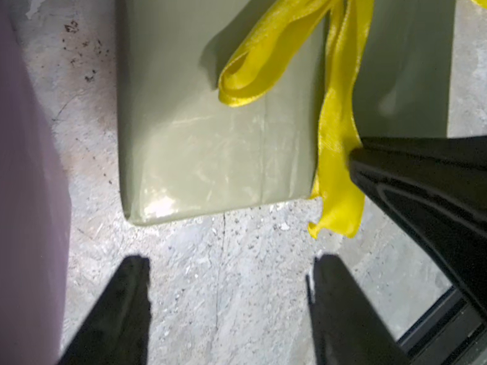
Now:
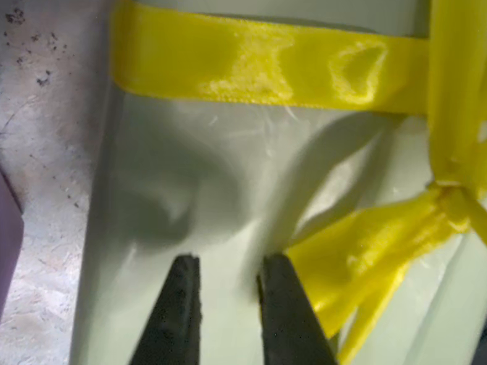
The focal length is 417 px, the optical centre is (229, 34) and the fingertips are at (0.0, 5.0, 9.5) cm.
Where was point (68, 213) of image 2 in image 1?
[104, 189]
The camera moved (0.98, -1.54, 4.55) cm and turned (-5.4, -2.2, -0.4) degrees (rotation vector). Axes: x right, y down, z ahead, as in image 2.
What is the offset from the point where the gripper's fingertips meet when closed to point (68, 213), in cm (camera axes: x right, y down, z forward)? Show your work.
Match in image 1: (104, 189)
Lens distortion: small
Corrected for the turn = (104, 189) rotated by (5.4, 2.2, 0.4) degrees = (124, 144)
Disparity in y = 144 - 213 = -69 px
Pixels from centre = 144 - 34 = 110 px
Depth = (focal length * move down - pixels from centre * move ahead) / disparity = (417 * (-1.54) - 110 * 4.55) / (-69) = (-642.18 - 500.5) / (-69) = -1142.68 / (-69) = 16.6 cm
Right of the camera ≈ -6.4 cm
Down from the camera ≈ 6.6 cm
Offset = (right, down, depth) - fingertips = (-6.4, 6.6, 16.6) - (0.0, 5.0, 9.5) = (-6.4, 1.6, 7.1) cm
Between the fingers? no
